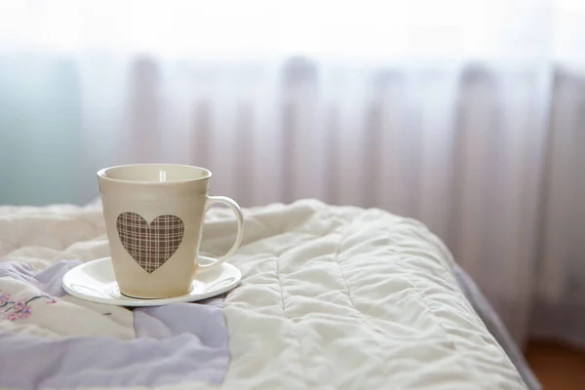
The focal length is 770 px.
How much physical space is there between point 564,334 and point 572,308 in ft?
0.25

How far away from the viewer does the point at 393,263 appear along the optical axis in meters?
0.84

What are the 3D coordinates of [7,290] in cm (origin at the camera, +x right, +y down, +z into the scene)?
(-27, 9, 74)

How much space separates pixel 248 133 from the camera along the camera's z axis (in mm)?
1889

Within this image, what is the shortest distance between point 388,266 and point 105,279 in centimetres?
30

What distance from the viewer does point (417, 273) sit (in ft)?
2.70

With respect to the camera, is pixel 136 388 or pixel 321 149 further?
pixel 321 149

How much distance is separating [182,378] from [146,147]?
1334mm

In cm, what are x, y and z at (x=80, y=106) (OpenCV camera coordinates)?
(-51, -21, 186)

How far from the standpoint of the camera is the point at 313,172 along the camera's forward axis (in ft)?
6.25

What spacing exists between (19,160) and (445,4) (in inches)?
42.9

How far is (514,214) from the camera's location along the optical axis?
1.93 m

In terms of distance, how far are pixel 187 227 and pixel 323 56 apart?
3.82 feet

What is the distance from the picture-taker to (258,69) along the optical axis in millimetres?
1846

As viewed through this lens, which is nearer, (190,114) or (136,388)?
(136,388)

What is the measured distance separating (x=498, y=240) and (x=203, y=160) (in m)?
0.77

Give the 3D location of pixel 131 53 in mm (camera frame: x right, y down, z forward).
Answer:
(-380, -334, 1824)

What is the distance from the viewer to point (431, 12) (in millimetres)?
1841

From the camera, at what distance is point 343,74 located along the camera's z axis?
1.86 meters

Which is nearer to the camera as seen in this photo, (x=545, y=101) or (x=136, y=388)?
(x=136, y=388)

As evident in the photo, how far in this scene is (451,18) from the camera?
184 cm
